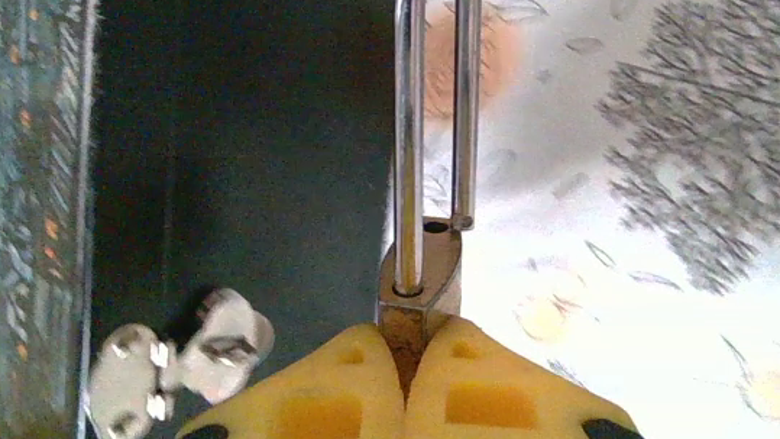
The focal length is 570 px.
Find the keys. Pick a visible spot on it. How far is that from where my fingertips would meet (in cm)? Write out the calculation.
Where the fingertips would meet: at (403, 358), depth ≈ 9.3 cm
Keys: at (172, 365), depth ≈ 10.1 cm
Ahead = object depth - fingertip depth = 10.1 - 9.3 = 0.8 cm
Right of the fingertips ≈ -4.2 cm
Down from the fingertips ≈ 0.5 cm
Straight-line distance = √(ahead² + right² + down²) = √(0.8² + (-4.2)² + 0.5²) = 4.3 cm
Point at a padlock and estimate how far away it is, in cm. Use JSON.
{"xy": [417, 281], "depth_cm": 9.1}
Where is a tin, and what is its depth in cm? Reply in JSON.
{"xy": [249, 86], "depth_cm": 11.2}
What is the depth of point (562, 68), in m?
0.131
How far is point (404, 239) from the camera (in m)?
0.091
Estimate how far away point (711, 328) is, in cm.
11.3
